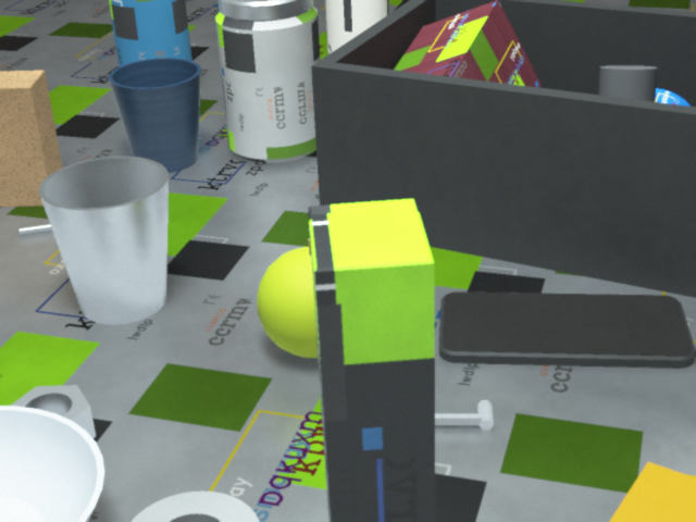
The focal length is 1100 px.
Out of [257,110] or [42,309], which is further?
[257,110]

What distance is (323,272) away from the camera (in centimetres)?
34.7

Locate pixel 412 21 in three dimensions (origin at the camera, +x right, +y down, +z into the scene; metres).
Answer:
(0.050, -0.184, 0.846)

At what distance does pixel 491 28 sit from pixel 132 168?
0.929 feet

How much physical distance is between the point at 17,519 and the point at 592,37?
546 mm

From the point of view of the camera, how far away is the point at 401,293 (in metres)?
0.353

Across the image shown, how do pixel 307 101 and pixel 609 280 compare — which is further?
pixel 307 101

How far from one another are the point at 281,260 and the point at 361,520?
25.5 centimetres

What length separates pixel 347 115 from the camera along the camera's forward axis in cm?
74.1

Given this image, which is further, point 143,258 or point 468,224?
point 468,224

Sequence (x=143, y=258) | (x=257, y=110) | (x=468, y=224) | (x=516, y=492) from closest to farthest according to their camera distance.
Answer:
1. (x=516, y=492)
2. (x=143, y=258)
3. (x=468, y=224)
4. (x=257, y=110)

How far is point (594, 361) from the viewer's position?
2.044 ft

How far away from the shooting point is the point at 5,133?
814mm

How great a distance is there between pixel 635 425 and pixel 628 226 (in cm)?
15.4

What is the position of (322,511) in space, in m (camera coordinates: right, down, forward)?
(-0.012, 0.121, 0.530)

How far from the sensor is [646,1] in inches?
49.11

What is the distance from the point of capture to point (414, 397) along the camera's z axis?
1.224 ft

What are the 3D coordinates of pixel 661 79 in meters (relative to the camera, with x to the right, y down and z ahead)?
(0.235, -0.136, 0.827)

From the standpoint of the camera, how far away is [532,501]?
530mm

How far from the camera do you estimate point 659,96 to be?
0.767 m

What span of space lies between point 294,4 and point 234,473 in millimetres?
413

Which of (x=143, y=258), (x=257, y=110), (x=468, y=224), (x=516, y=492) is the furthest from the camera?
(x=257, y=110)

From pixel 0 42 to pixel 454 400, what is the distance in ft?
2.679
